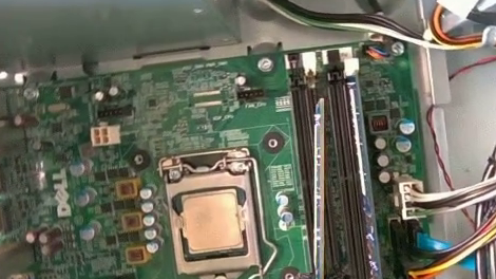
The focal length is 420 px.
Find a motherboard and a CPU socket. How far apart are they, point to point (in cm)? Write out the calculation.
Motherboard: pixel (142, 197), depth ≈ 22.5 cm
CPU socket: pixel (210, 186), depth ≈ 22.8 cm
Gap in the image plane ≈ 3.6 cm
Depth gap = 22.8 − 22.5 = 0.3 cm
Straight-line distance = √(gap in the image plane² + depth gap²) = √(3.6² + 0.3²) = 3.6 cm
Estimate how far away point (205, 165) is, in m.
0.230
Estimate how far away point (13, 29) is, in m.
0.157
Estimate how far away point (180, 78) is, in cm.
23.2
